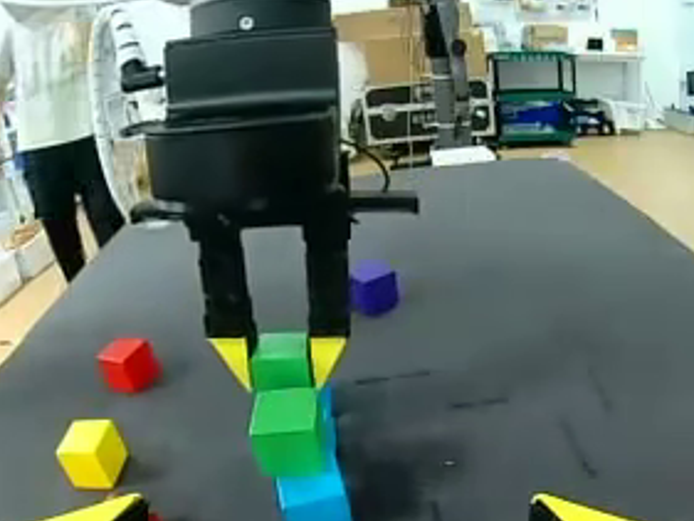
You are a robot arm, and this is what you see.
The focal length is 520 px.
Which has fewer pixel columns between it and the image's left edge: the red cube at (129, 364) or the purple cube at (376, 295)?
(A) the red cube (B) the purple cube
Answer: (A) the red cube
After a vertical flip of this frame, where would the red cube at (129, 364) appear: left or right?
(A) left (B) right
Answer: (A) left
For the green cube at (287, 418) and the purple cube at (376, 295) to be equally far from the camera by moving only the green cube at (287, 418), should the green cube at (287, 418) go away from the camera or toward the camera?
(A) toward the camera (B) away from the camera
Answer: (B) away from the camera
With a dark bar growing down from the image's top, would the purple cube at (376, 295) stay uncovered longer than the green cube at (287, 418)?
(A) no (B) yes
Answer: (A) no
